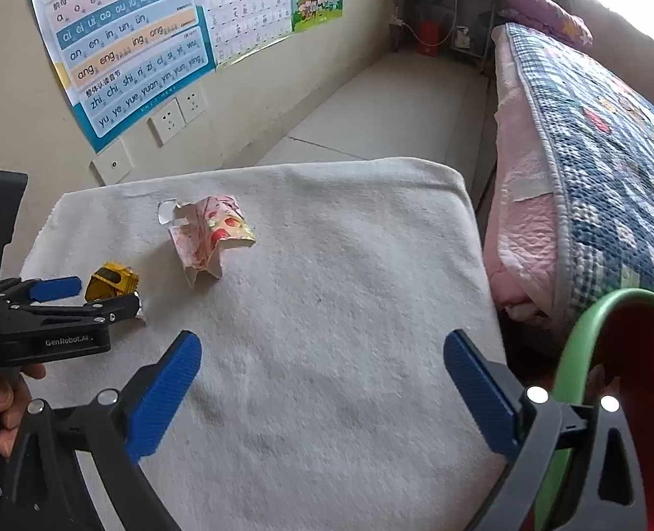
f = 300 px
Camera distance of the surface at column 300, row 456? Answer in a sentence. The distance between the lens and the surface at column 300, row 456 is 0.169 m.
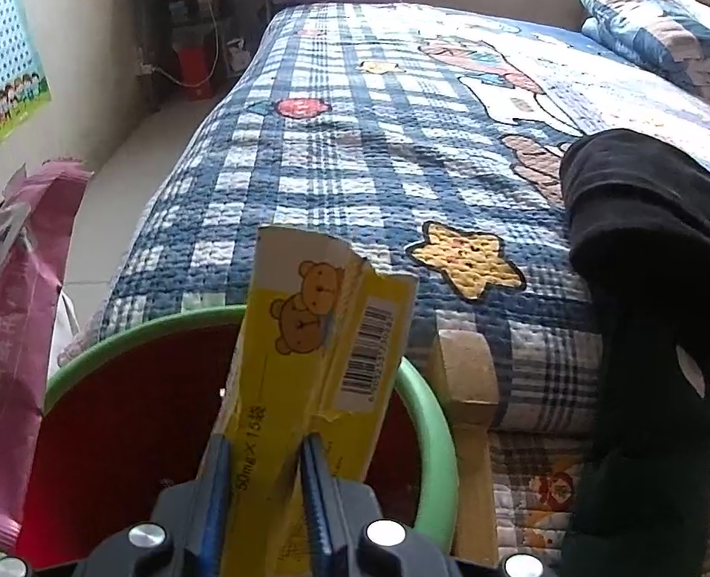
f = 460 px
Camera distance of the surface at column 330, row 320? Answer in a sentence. The distance between the lens and the surface at column 330, row 320 is 0.113 m.
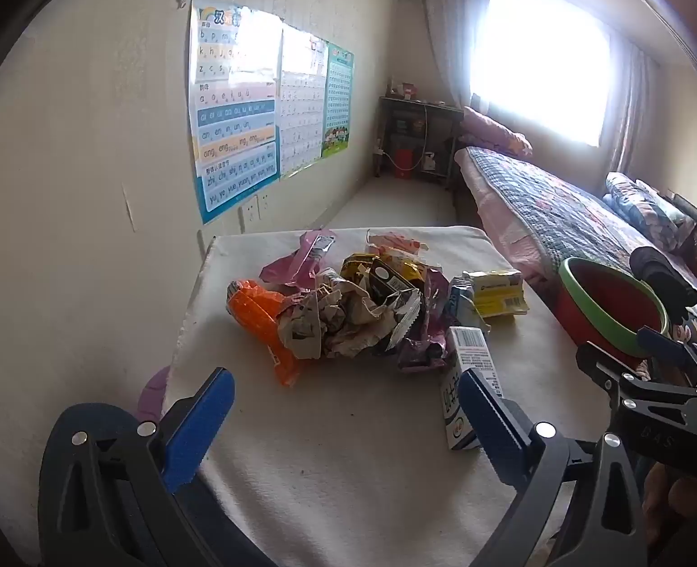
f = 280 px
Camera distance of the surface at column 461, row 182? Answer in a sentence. The distance between the lens and the surface at column 461, row 182 is 1.959 m.
